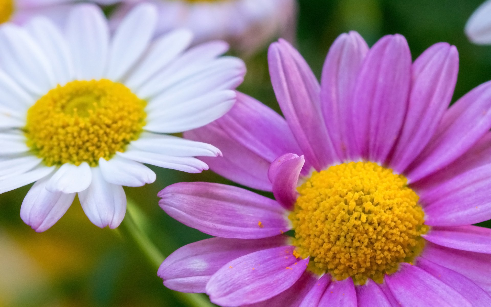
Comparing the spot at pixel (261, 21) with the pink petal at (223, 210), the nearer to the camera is the pink petal at (223, 210).
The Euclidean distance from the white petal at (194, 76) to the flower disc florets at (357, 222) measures 2.9 cm.
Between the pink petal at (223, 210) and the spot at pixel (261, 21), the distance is 4.7 cm.
